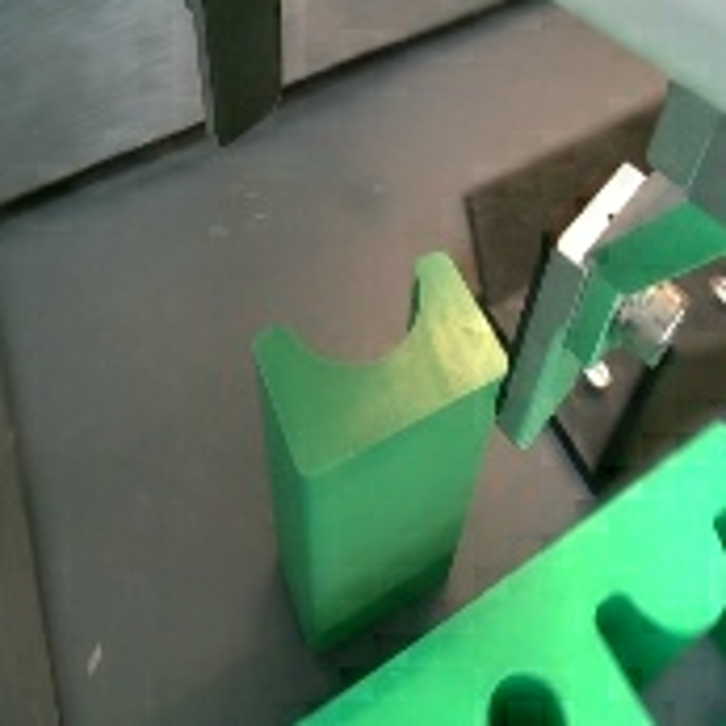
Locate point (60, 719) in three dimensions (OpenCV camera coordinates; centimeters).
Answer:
(-10.4, 9.2, 21.9)

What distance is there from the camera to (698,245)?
9.5 centimetres

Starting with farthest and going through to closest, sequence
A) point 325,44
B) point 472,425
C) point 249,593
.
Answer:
point 325,44, point 249,593, point 472,425

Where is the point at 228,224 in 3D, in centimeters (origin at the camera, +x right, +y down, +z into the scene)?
(-6.7, -5.2, 32.6)

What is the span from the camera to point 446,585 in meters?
0.248

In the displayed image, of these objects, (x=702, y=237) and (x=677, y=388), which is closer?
(x=702, y=237)

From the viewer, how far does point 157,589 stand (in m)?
0.241

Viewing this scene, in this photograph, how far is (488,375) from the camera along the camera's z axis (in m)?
0.168

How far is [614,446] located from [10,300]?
0.268 meters

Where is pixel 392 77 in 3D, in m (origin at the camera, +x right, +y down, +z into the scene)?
(0.017, -0.124, 0.383)

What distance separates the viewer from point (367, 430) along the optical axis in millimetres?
160

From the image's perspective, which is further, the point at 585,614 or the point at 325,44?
the point at 325,44

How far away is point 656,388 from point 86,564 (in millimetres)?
219

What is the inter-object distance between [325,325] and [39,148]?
0.523 ft

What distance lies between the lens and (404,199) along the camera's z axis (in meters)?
0.339

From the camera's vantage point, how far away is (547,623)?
192 millimetres

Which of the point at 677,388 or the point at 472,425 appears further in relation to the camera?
the point at 677,388

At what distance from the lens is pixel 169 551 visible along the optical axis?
0.814 feet

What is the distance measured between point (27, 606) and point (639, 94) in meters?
0.367

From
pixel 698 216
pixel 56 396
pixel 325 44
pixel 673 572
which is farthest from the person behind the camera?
pixel 325 44

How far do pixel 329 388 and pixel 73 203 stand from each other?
22.6cm

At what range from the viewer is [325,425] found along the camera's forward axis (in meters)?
0.160
